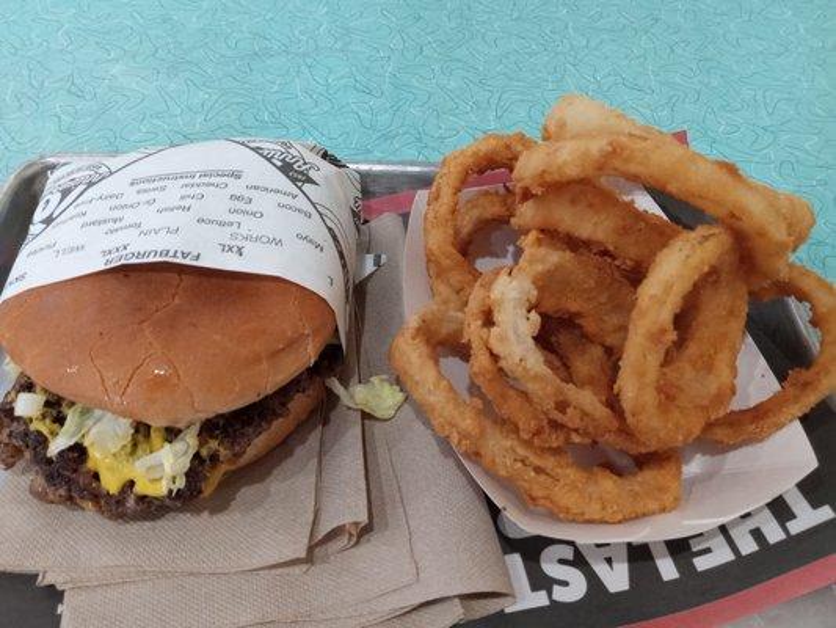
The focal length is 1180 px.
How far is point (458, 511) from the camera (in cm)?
39.8
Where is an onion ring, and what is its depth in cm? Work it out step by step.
Position in the image: (676, 182)
Edges: (526, 151), (805, 220)
Span in the image = sqrt((805 - 526)**2 + (220 - 151)**2) = 287 px
True span ~ 8.8 cm
Depth = focal length * true span / span in the image = 1180 * 8.8 / 287 = 36.2 cm
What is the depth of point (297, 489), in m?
0.403
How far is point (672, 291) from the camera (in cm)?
35.7
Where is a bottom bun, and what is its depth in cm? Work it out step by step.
Position in the image: (272, 434)
Edges: (203, 495), (323, 387)
Span in the image = sqrt((323 - 203)**2 + (495 - 387)**2) = 161 px
True span ~ 5.6 cm
Depth = focal length * true span / span in the image = 1180 * 5.6 / 161 = 41.0 cm
